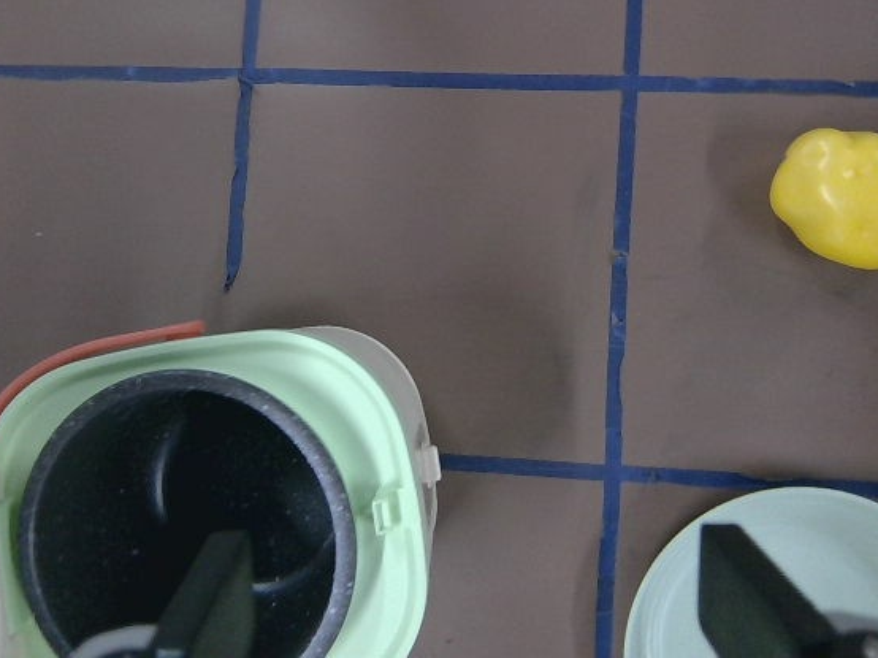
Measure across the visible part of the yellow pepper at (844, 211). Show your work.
Real span: about 7.1 cm
Edge pixels: (844, 132), (844, 262)
Span in the image = 262 - 132 = 130 px
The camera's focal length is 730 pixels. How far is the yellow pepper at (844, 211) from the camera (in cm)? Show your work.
Distance = focal length * real span / span in the image = 730 * 7.1 / 130 = 39.9 cm
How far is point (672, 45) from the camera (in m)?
0.45
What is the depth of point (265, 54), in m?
0.48
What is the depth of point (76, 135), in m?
0.49
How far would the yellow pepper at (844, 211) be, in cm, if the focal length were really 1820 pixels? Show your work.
Distance = focal length * real span / span in the image = 1820 * 7.1 / 130 = 99.4 cm
